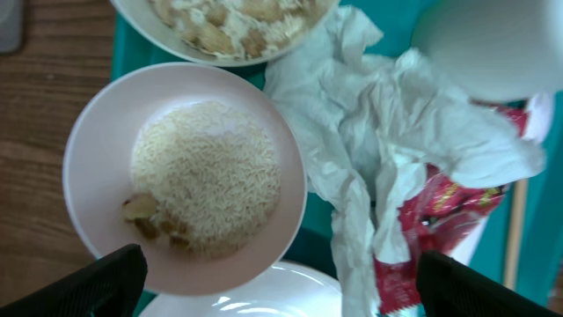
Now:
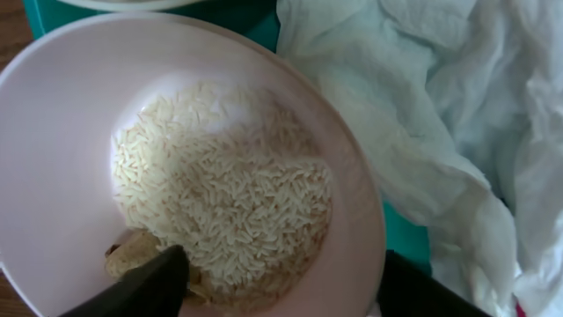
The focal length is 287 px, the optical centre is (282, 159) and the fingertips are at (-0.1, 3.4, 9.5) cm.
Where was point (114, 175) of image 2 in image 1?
[134, 154]
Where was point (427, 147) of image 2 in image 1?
[336, 160]
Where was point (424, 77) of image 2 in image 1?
[337, 123]
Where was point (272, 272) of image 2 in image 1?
[236, 231]
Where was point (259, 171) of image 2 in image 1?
[238, 164]
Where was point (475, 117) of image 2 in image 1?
[361, 148]
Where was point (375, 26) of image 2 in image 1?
[316, 92]
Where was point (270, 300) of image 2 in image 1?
[231, 250]
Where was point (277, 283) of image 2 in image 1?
[237, 238]
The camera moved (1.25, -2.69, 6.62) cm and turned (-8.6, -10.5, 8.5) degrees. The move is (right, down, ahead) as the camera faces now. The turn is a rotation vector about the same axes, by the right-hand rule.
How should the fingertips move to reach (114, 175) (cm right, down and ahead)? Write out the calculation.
Same point in image 1: (134, 154)
Lens distortion: small
Without the rotation = (134, 154) rotated by (8.6, 10.5, -8.5) degrees = (192, 129)
Disparity in x = 192 − 114 = 78 px
Pixels from centre = 192 − 282 = -90 px
Depth = (focal length × move right − pixels from centre × move ahead) / disparity = (287 × 1.25 − (-90) × 6.62) / 78 = (358.75 − (-595.8)) / 78 = 954.55 / 78 = 12.2 cm
Right of the camera = (x − centre x) × depth / focal length = (114 − 282) × 12.2 / 287 = -7.1 cm
Down from the camera = (y − centre y) × depth / focal length = (175 − 159) × 12.2 / 287 = 0.7 cm
Offset = (right, down, depth) − fingertips = (-7.1, 0.7, 12.2) − (-0.1, 3.4, 9.5) = (-7.0, -2.7, 2.7) cm
If I closed now, would that point be between the fingertips? no
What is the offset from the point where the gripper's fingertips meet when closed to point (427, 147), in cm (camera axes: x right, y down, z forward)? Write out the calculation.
Same point in image 1: (336, 160)
Lens distortion: small
Without the rotation = (336, 160) rotated by (8.6, 10.5, -8.5) degrees = (390, 103)
Disparity in y = 103 − 147 = -44 px
Pixels from centre = 103 − 159 = -56 px
Depth = (focal length × move down − pixels from centre × move ahead) / disparity = (287 × (-2.69) − (-56) × 6.62) / (-44) = (-772.03 − (-370.72)) / (-44) = -401.31 / (-44) = 9.1 cm
Right of the camera = (x − centre x) × depth / focal length = (427 − 282) × 9.1 / 287 = 4.6 cm
Down from the camera = (y − centre y) × depth / focal length = (147 − 159) × 9.1 / 287 = -0.4 cm
Offset = (right, down, depth) − fingertips = (4.6, -0.4, 9.1) − (-0.1, 3.4, 9.5) = (4.7, -3.8, -0.4) cm
If I closed now, would that point be between the fingertips? no
